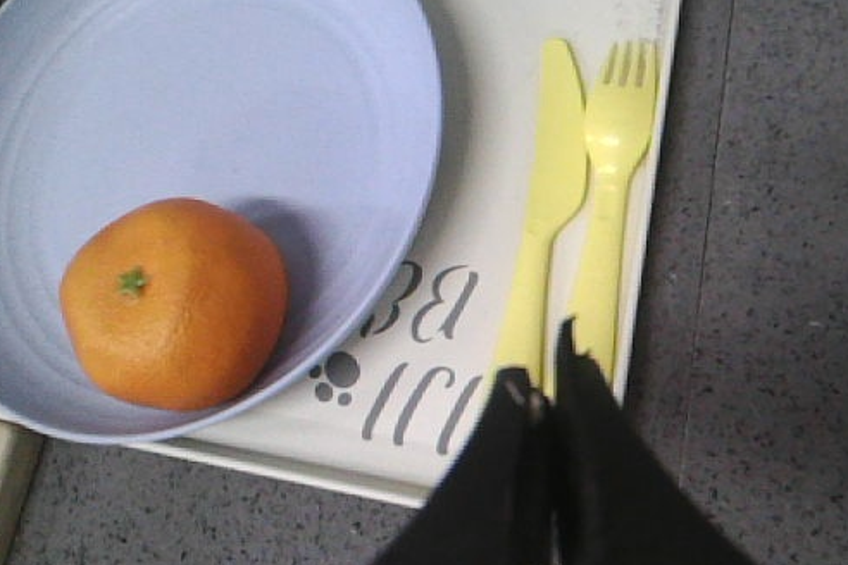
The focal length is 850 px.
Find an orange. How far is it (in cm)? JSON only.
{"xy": [173, 295], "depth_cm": 26.8}
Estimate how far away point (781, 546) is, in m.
0.265
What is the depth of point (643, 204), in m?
0.299
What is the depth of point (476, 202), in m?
0.321
